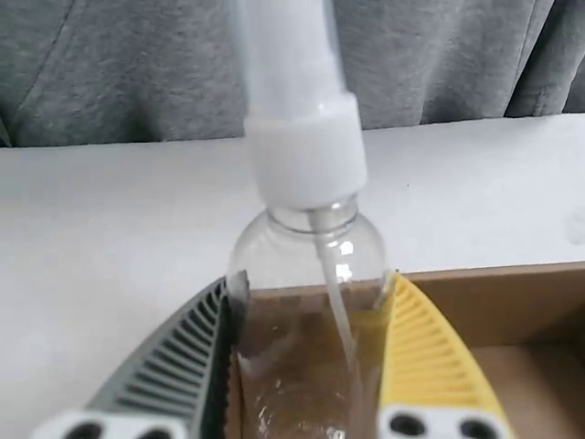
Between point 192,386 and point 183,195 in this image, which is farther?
point 183,195

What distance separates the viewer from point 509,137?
301 millimetres

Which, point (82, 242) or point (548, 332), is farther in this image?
point (82, 242)

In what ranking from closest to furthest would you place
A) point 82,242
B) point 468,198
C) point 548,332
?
point 548,332, point 82,242, point 468,198

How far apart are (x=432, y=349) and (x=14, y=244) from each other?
201 mm

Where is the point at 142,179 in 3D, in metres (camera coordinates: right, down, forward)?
(-0.089, -0.024, 0.244)

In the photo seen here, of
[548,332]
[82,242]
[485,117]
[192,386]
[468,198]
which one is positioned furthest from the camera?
[485,117]

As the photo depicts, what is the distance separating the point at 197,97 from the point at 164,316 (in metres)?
0.14

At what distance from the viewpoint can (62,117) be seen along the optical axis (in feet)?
0.86

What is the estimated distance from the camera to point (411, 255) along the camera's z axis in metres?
0.21

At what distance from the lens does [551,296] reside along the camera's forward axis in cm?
15.1

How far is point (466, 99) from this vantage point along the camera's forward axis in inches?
12.25

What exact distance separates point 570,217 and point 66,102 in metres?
0.31

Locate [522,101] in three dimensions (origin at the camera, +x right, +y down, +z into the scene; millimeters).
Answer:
(182, -94, 328)

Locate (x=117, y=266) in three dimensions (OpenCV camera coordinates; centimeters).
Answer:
(-8.4, 2.2, 19.6)

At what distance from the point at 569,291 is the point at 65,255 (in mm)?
216

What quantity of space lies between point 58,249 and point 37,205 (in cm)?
3.8

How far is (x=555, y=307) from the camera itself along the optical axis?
156 millimetres

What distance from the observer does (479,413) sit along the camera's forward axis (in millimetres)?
76

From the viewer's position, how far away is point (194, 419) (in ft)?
0.26

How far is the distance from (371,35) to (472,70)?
0.306ft

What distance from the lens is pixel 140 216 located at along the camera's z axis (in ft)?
0.73

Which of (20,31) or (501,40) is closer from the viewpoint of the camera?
(20,31)
